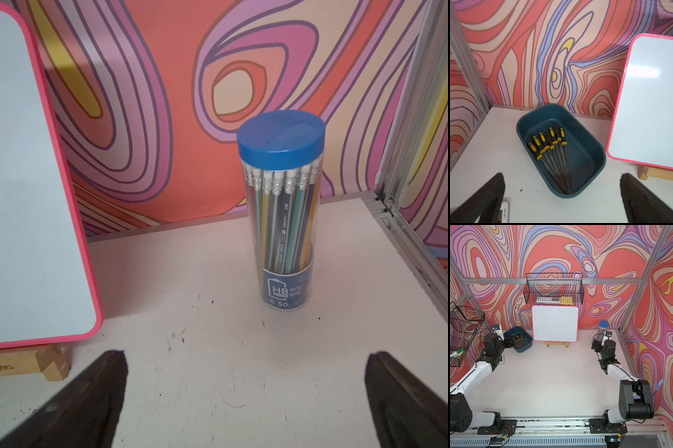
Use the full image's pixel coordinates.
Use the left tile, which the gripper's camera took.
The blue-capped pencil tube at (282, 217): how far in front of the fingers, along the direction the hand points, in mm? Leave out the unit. 137
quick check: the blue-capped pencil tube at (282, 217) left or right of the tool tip right
